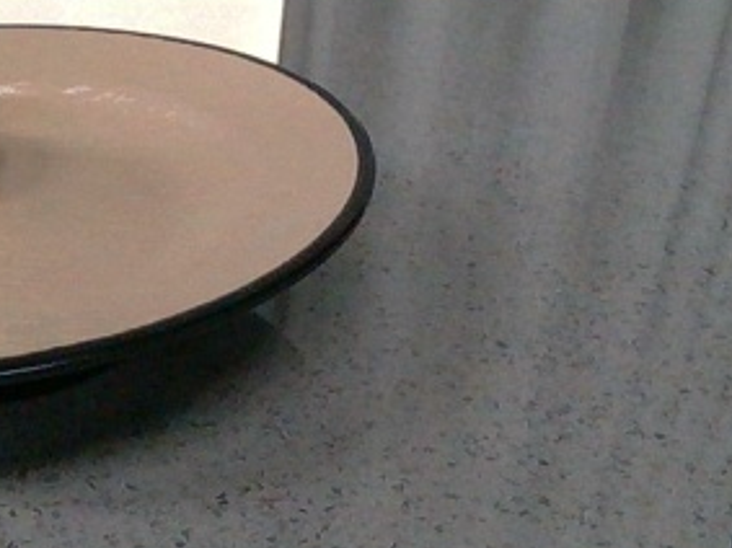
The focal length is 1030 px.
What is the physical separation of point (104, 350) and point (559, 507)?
11.0cm

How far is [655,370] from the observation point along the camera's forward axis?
0.965 ft

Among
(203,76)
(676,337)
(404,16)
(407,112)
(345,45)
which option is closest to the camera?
(676,337)

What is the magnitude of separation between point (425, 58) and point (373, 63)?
29mm

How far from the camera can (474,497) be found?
0.781 feet

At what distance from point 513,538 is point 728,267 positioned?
16.4 centimetres

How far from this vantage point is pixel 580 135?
1.482ft

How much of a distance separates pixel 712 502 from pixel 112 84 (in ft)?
0.755

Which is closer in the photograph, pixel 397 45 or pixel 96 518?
pixel 96 518

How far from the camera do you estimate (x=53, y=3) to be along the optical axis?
571mm

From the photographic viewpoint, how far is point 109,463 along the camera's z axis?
0.233 m

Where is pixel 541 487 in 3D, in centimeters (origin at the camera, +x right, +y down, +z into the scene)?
(4.0, 4.9, 24.4)

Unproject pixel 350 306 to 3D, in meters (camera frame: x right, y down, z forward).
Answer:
(-0.005, 0.010, 0.308)

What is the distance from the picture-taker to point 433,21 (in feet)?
1.988

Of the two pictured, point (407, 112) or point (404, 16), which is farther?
point (404, 16)

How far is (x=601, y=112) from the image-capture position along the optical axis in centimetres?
48.0

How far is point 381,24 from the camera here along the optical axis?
0.593 m

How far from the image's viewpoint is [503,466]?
0.817 feet

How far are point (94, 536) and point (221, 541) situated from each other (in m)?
0.027

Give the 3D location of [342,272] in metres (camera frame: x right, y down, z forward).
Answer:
(-0.008, 0.000, 0.326)

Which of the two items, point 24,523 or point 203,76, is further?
point 203,76

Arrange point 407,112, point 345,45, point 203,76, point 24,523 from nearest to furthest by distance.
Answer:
point 24,523 < point 203,76 < point 407,112 < point 345,45

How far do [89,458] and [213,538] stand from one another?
0.039m
